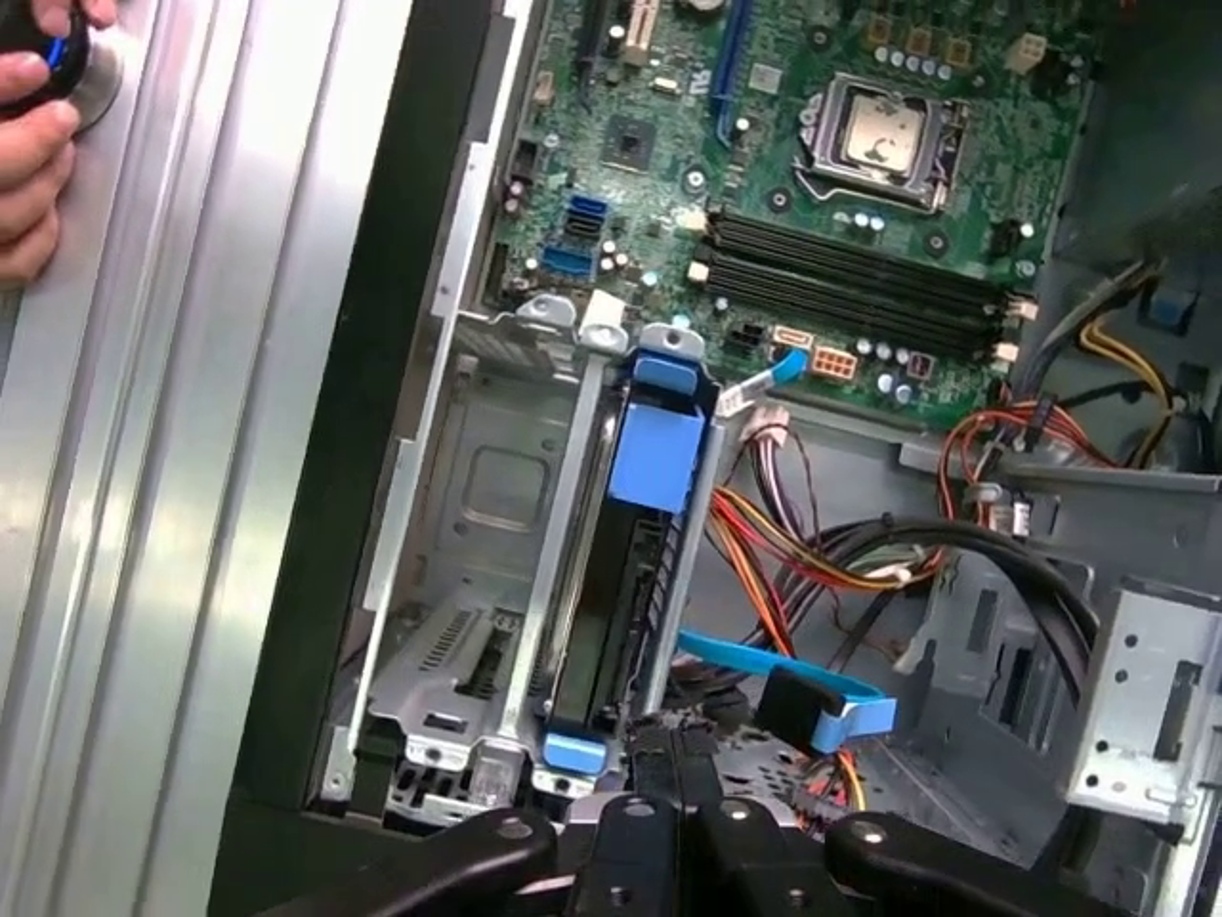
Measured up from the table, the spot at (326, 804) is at 17 centimeters.
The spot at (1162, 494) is 12 centimeters above the table.
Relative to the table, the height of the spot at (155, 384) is 0 centimeters.
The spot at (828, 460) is 0 centimeters above the table.
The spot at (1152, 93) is 4 centimeters above the table.
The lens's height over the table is 36 centimeters.
